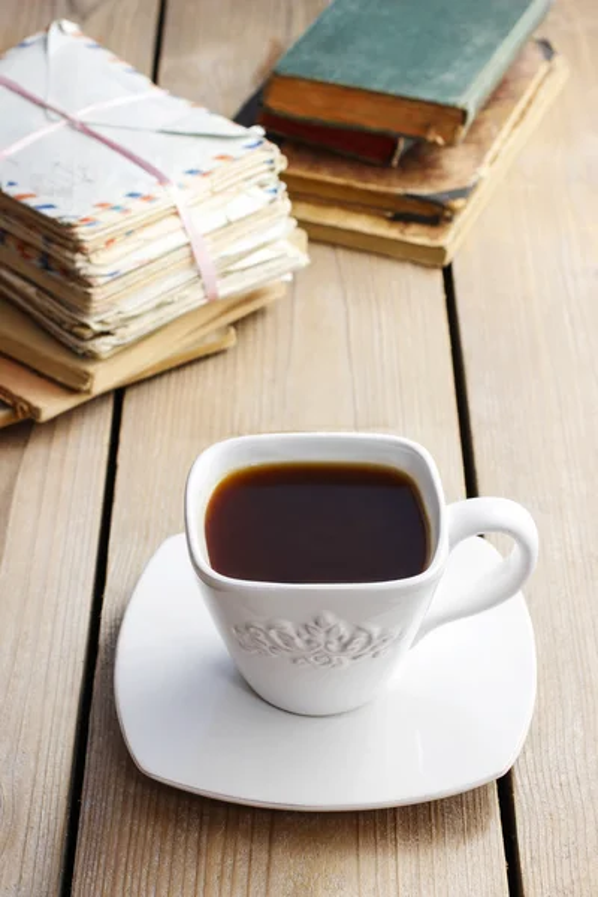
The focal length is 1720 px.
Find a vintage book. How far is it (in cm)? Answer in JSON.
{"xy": [428, 233], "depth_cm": 85.3}
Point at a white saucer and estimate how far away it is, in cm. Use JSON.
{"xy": [331, 754], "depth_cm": 60.1}
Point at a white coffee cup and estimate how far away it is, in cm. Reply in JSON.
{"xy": [344, 618], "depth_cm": 56.1}
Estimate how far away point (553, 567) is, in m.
0.693
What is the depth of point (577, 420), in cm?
76.3
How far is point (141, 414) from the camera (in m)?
0.771
